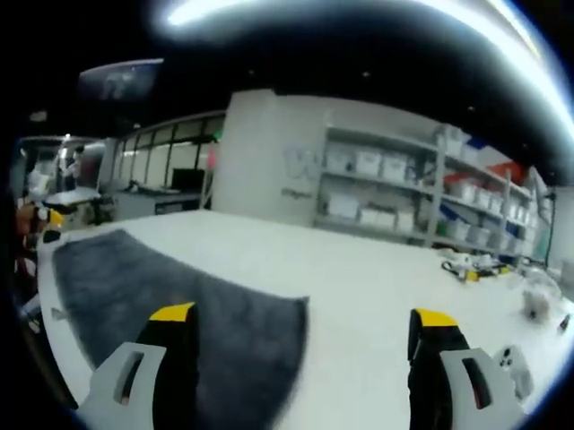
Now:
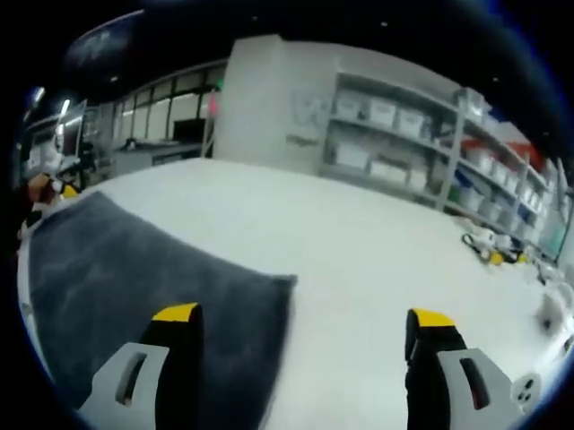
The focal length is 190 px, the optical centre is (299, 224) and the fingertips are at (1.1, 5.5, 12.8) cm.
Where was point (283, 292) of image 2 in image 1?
[299, 309]
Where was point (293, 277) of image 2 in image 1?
[306, 297]
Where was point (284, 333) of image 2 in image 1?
[302, 343]
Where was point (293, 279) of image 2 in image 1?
[306, 299]
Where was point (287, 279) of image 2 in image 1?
[301, 299]
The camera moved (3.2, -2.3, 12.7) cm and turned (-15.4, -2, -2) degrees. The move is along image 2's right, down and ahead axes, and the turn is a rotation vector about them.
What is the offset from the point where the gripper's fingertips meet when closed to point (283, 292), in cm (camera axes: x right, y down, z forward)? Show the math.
Same point in image 1: (299, 309)
Lens distortion: too large to triangulate
Depth ≈ 20.7 cm
Right of the camera ≈ -1.8 cm
Down from the camera ≈ 7.8 cm
From the fingertips = (right, down, depth) − fingertips = (-1.8, 7.8, 20.7) − (1.1, 5.5, 12.8) = (-2.9, 2.3, 7.9) cm
Is that point where the fingertips would close? no
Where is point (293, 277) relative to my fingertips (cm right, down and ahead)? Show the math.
Same point in image 1: (306, 297)
Lens distortion: too large to triangulate
Depth ≈ 22.3 cm
Right of the camera ≈ -0.7 cm
Down from the camera ≈ 6.4 cm
From the fingertips = (right, down, depth) − fingertips = (-0.7, 6.4, 22.3) − (1.1, 5.5, 12.8) = (-1.8, 0.9, 9.5) cm
Is that point where the fingertips would close? no
